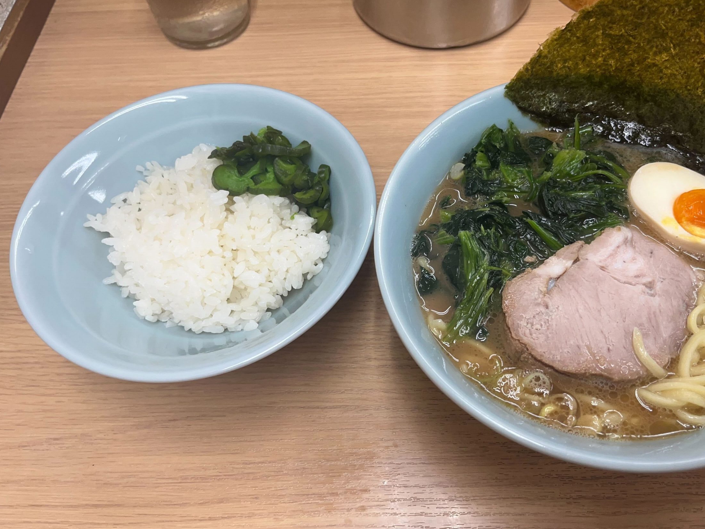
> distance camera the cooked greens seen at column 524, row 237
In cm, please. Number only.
28.3
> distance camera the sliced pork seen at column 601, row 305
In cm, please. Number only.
25.9
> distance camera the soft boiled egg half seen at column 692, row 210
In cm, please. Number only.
28.0
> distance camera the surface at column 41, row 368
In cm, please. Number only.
28.2
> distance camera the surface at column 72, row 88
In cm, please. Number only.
37.5
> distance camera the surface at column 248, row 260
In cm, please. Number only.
28.0
